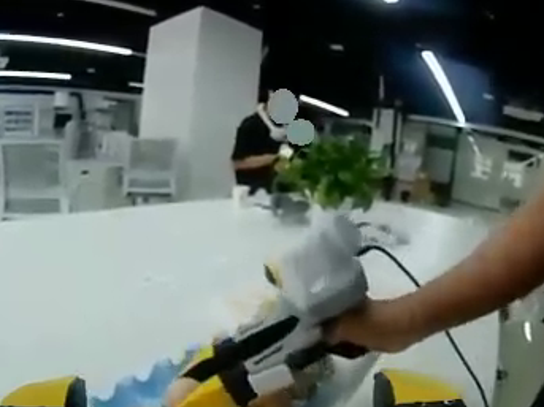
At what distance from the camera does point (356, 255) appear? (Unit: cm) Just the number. 26.2
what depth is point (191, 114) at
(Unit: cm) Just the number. 348.9
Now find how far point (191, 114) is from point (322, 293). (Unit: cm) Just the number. 351.9
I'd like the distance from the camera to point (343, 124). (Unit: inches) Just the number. 218.3
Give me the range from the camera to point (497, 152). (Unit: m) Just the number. 5.044
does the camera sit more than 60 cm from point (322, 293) no
